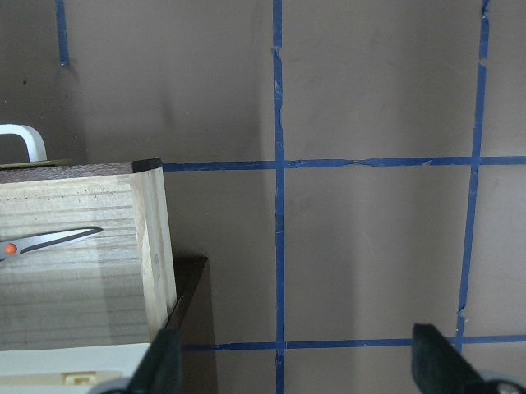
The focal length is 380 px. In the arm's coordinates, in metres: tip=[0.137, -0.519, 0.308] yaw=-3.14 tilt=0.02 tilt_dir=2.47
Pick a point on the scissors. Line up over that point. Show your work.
Scissors: pixel (11, 248)
Going straight down, the gripper lands at: (271, 213)
Error right in the image ≈ -0.240 m
Error up in the image ≈ -0.006 m
Image right, in the arm's axes = (cos(yaw), sin(yaw)) = (cos(-3.14), sin(-3.14)) = (-1.000, -0.002)
Image up, in the arm's axes = (-sin(yaw), cos(yaw)) = (0.002, -1.000)
Move = error right × image right + error up × image up = -0.240 × (-1.000, -0.002) + (-0.006) × (0.002, -1.000) = (0.240, 0.006) m
Goal = tip + move = (0.137, -0.519) + (0.240, 0.006) = (0.377, -0.513) m
Length of the move = √(0.240² + 0.006²) = 0.240 m
Lined up before the move (within 0.02 m)? 0.240 ≥ 0.02, so no
